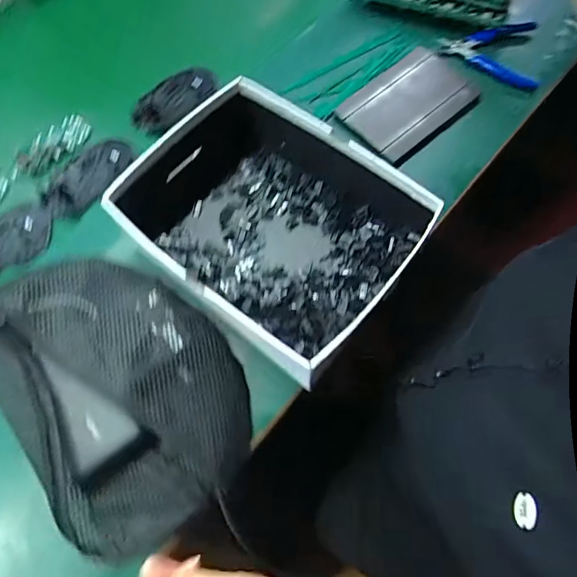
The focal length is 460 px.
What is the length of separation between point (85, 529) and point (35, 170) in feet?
1.282

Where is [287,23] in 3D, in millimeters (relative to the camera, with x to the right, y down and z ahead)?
(-2, -635, 1101)

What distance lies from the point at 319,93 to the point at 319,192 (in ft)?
0.511

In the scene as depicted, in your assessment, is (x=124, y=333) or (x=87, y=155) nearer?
(x=124, y=333)

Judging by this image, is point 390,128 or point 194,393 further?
point 390,128

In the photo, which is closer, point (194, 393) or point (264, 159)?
point (194, 393)

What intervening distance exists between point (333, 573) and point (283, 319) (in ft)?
1.146

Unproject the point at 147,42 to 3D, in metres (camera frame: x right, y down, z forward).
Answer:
(-0.363, -0.632, 1.187)

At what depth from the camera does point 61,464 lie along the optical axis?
0.375 metres

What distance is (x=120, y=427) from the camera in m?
0.396

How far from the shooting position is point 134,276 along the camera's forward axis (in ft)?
1.462

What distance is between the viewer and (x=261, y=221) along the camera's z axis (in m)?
0.494

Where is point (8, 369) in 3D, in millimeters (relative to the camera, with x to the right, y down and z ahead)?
(-238, 69, 395)

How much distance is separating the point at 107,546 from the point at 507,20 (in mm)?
725

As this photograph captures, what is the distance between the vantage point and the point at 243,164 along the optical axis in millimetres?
516

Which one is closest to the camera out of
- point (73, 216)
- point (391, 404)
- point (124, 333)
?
point (124, 333)

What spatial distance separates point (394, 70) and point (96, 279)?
432mm

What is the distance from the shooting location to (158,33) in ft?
3.722

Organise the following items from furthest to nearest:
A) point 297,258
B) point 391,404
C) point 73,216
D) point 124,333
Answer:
point 391,404
point 73,216
point 297,258
point 124,333

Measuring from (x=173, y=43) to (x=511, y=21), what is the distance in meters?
0.872

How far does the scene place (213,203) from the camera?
50.4 centimetres

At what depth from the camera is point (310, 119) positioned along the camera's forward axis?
0.436 meters

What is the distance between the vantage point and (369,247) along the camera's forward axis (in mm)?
462
